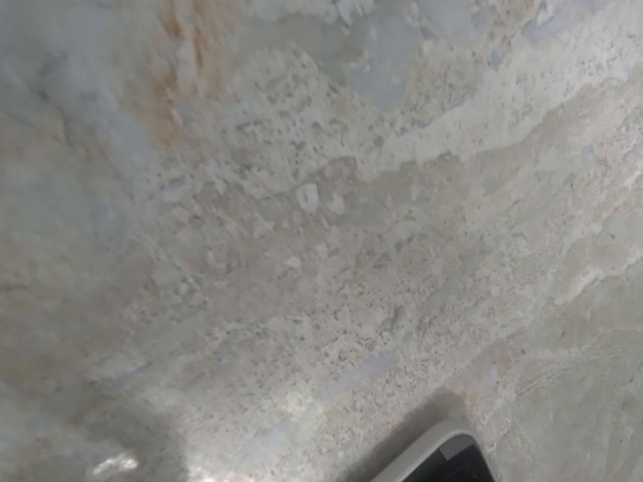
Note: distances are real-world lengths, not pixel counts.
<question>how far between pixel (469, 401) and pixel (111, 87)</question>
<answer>The distance is about 128 mm.</answer>
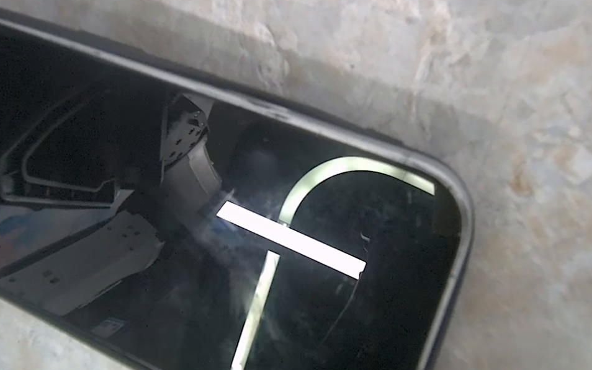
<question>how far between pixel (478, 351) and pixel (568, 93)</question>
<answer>The distance is about 57 mm.</answer>
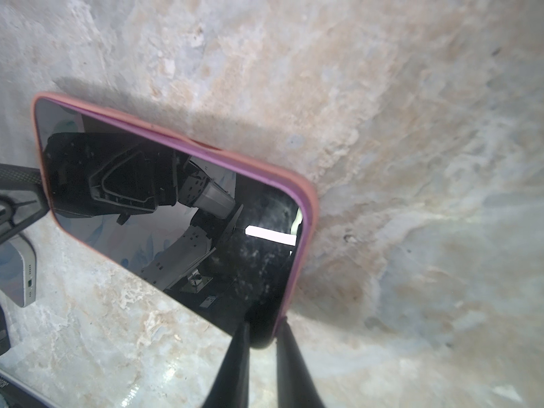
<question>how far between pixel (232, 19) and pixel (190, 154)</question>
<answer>The distance is about 47 mm.</answer>
